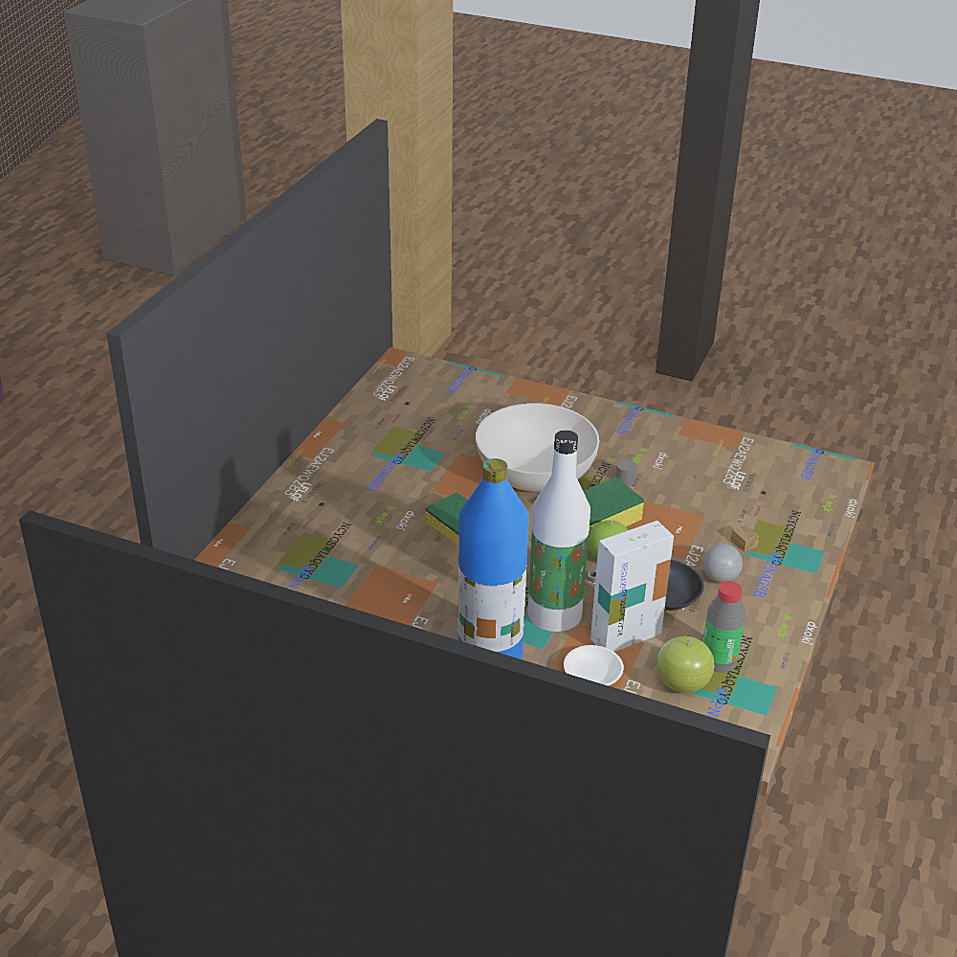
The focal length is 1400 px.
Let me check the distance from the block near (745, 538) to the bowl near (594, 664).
0.35 m
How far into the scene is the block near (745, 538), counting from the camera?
2.07 m
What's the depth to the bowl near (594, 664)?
1.88 m
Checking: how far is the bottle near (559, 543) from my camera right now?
1.84 m
